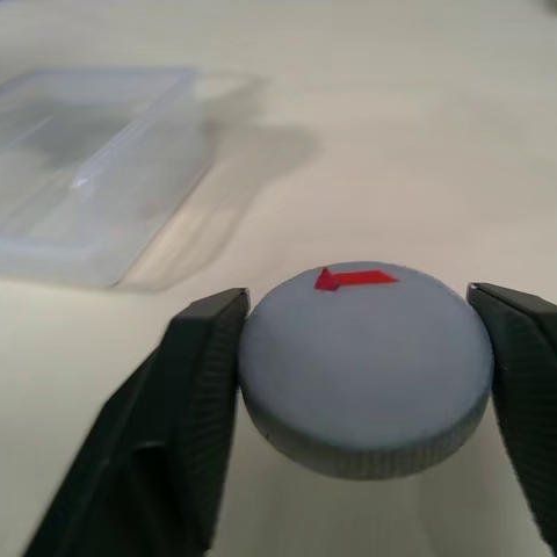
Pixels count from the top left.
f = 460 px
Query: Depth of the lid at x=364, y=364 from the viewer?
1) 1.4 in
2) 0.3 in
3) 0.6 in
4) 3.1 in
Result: 4
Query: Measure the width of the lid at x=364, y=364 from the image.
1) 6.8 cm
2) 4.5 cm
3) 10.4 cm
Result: 2
